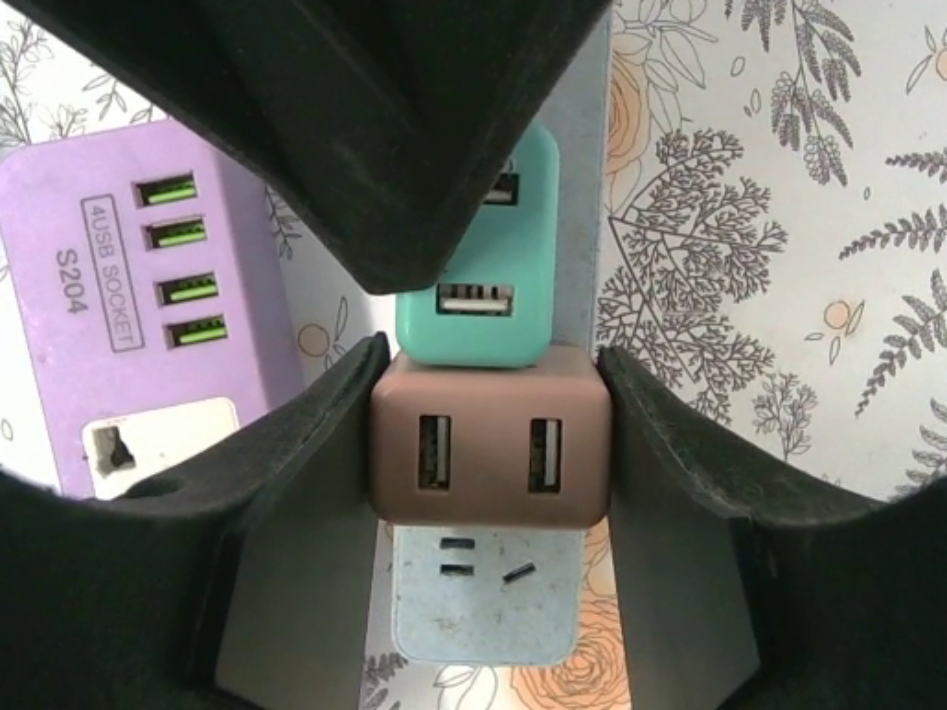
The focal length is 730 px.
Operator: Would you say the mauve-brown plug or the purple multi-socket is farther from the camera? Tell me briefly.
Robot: The purple multi-socket, it's more distant.
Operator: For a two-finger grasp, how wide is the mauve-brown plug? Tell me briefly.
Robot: 2.5 centimetres or so.
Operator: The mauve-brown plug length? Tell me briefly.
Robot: Maybe 3.8 centimetres.
